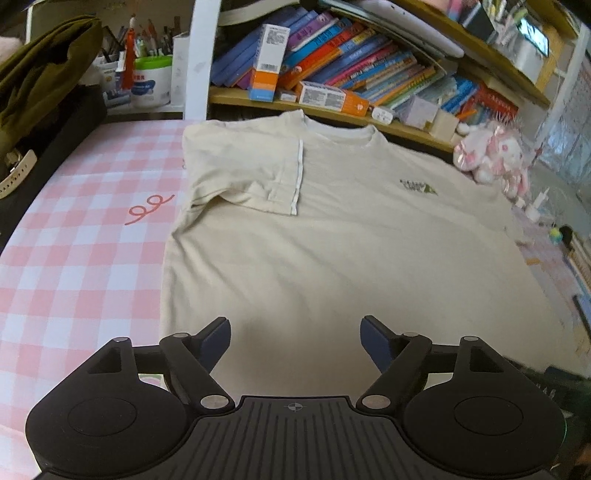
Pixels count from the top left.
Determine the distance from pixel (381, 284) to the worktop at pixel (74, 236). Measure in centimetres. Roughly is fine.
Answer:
30 centimetres.
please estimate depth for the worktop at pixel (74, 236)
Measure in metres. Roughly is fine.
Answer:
0.20 metres.
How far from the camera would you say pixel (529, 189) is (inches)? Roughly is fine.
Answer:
21 inches.
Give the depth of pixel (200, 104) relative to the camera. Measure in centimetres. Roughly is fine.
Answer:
40 centimetres.
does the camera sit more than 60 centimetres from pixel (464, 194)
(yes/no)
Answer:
No.
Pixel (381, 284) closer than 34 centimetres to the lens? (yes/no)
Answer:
Yes.
